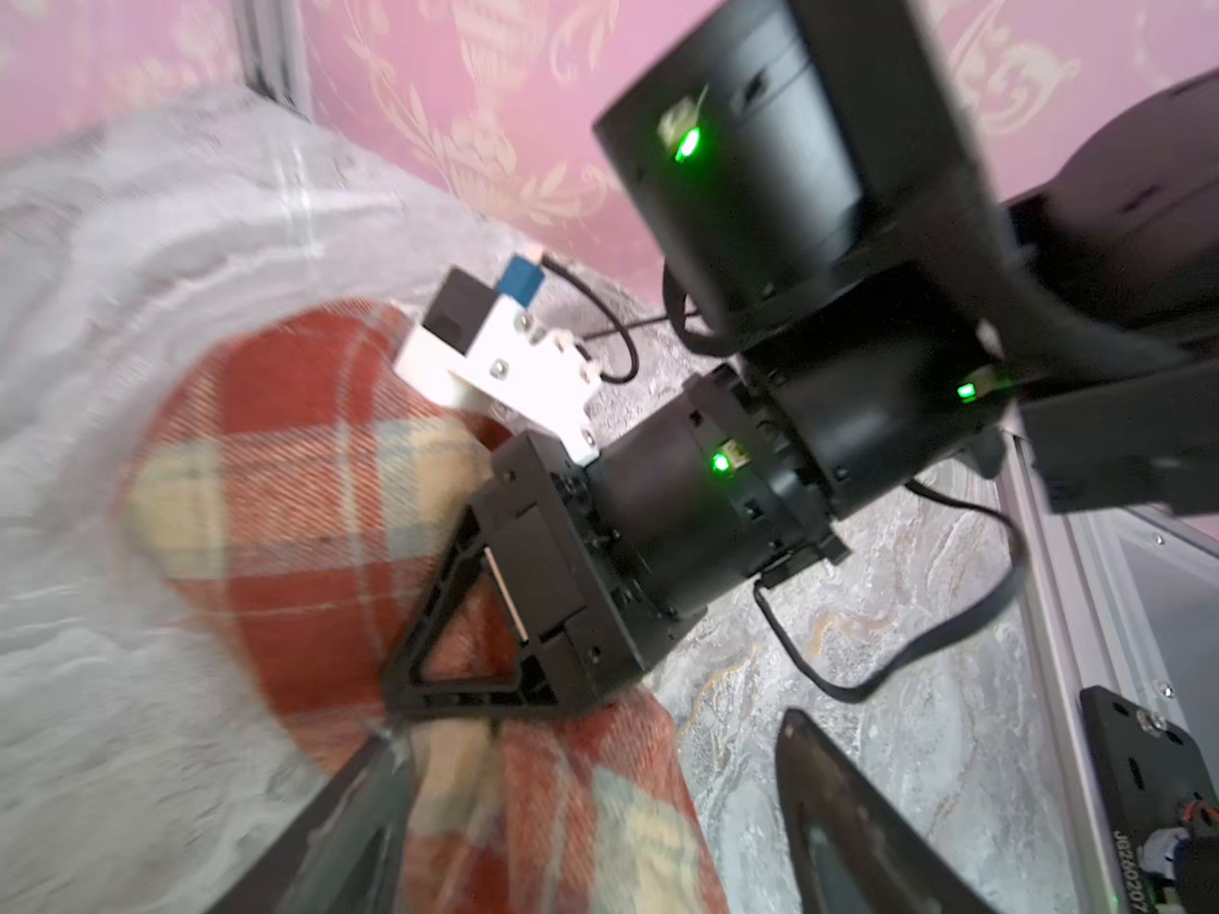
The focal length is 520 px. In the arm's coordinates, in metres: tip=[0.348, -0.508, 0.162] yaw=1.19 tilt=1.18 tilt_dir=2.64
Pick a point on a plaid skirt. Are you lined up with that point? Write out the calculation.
Plaid skirt: at (280, 466)
Where the gripper would land if lowered straight down: (537, 786)
Gap right in the picture ≈ -0.090 m
Gap up in the picture ≈ 0.080 m
Picture right, in the arm's axes = (cos(yaw), sin(yaw)) = (cos(1.19), sin(1.19)) = (0.372, 0.928)
Picture up, in the arm's axes = (-sin(yaw), cos(yaw)) = (-0.928, 0.372)
Move = gap right × picture right + gap up × picture up = -0.090 × (0.372, 0.928) + 0.080 × (-0.928, 0.372) = (-0.108, -0.054) m
New position = tip + move = (0.348, -0.508) + (-0.108, -0.054) = (0.240, -0.562) m
Length of the move = √((-0.108)² + (-0.054)²) = 0.121 m
Lined up (within 0.02 m)? 0.121 ≥ 0.02, so no
